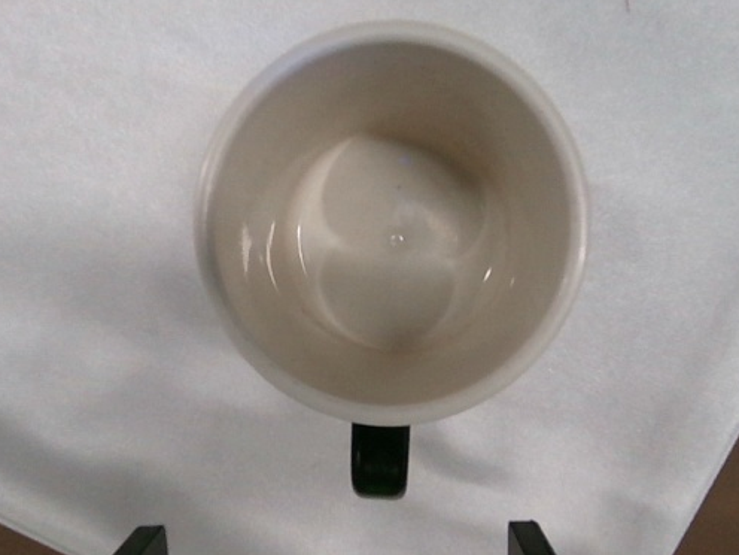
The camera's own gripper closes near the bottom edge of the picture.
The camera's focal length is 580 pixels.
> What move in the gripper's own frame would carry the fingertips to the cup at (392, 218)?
1.7 cm to the right, 9.1 cm up and 6.1 cm forward.
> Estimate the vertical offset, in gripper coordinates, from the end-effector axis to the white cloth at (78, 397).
2.2 cm up.
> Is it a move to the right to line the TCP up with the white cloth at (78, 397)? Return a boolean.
False
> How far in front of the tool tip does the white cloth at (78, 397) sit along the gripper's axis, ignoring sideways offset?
6.8 cm.
